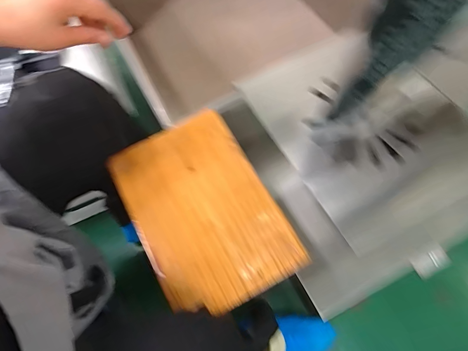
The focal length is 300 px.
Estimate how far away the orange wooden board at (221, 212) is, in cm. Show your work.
Endpoints: (161, 131), (246, 301)
Physical size: about 30.1 cm
Apparent size = sqrt((246 - 161)^2 + (301 - 131)^2) = 190 px
Depth = focal length * physical size / apparent size = 300 * 30.1 / 190 = 47.5 cm
